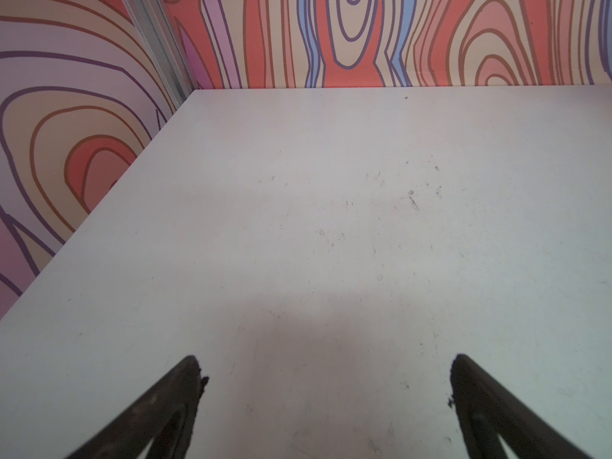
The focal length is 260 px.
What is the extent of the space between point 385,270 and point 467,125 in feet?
0.697

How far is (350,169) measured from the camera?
0.261m

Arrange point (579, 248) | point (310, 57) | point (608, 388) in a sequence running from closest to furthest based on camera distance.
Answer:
point (608, 388) < point (579, 248) < point (310, 57)

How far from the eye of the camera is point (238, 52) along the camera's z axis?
395mm

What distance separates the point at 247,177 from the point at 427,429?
24.1 cm

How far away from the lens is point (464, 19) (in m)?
0.313

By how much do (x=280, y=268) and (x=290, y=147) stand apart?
0.490ft

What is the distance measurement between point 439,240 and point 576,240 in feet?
0.334

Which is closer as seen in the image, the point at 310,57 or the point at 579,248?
the point at 579,248

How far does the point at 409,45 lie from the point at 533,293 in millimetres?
334

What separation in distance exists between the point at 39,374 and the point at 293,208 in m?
0.200

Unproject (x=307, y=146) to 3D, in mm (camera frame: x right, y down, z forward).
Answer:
(3, -89, 294)

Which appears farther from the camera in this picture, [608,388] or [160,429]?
[608,388]

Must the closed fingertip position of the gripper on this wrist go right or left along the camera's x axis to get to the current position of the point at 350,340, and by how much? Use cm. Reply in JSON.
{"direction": "right", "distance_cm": 2.2}

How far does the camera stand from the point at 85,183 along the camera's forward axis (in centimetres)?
31.2

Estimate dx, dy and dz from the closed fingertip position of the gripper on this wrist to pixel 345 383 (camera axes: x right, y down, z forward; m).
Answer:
(0.017, 0.035, 0.056)

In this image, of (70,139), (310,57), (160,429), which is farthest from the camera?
(310,57)

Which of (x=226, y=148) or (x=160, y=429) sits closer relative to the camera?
(x=160, y=429)

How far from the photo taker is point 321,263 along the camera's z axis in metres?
0.201

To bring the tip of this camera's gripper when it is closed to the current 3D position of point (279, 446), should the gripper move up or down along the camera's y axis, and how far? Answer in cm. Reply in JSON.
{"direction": "down", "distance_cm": 5.8}

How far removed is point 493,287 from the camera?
17.1 cm

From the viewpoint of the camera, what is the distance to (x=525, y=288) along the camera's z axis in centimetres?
16.7

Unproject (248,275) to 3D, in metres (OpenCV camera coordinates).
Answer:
(-0.043, 0.033, 0.203)

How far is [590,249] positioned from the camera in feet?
0.577

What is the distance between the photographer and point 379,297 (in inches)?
7.01

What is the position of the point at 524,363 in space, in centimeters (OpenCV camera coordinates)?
(12.8, 7.4, 14.2)

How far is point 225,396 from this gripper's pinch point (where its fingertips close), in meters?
0.092
